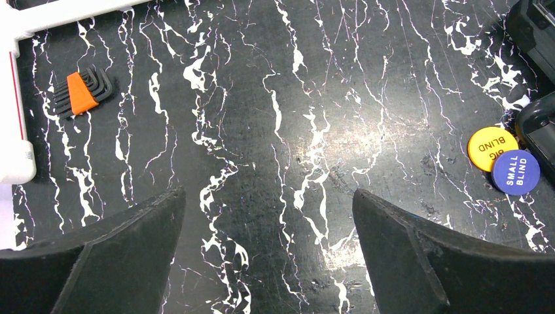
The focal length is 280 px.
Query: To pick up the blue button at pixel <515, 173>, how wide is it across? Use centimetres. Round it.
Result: Best guess: 5 centimetres.
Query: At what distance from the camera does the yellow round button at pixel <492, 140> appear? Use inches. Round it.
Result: Maybe 12 inches.
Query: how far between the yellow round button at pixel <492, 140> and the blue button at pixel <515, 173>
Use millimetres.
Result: Roughly 39 millimetres in a straight line.
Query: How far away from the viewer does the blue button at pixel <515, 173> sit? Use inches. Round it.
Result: Somewhere near 11 inches.
